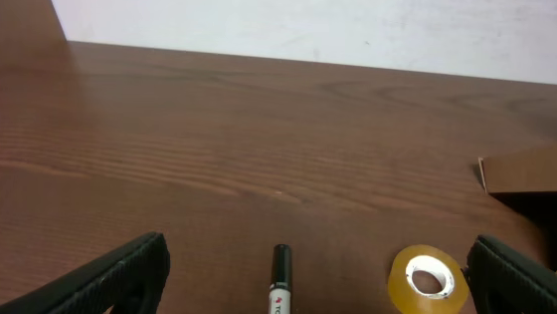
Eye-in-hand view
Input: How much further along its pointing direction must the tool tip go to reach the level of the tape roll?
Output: 11.5 centimeters
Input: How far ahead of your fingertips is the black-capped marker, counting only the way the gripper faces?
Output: 10.4 centimeters
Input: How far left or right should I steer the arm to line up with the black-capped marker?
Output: Left 2.6 centimeters
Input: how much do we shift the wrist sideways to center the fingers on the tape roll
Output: Right 8.2 centimeters
